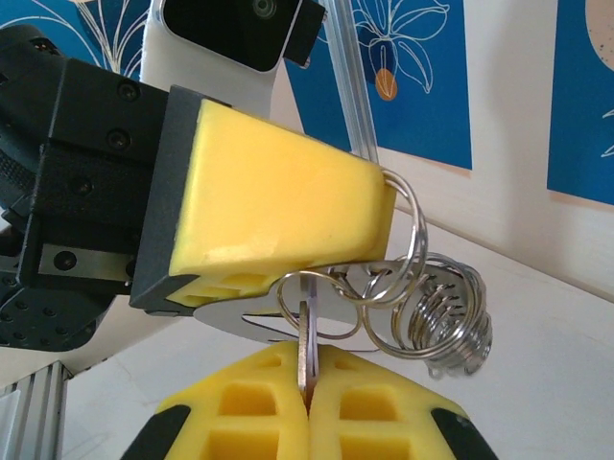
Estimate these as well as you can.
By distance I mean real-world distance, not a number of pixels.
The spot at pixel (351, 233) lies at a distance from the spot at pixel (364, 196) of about 0.6 centimeters.
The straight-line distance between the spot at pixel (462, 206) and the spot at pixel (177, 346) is 55.3 centimeters.
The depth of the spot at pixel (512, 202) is 57.2 centimeters.
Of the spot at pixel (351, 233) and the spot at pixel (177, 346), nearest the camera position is the spot at pixel (351, 233).
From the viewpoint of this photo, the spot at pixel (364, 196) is 6.3 centimeters away.
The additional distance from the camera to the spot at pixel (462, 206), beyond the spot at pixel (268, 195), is 60.3 centimeters.
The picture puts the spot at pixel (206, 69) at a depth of 12.7 centimeters.
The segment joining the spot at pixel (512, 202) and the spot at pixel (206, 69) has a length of 56.7 centimeters.
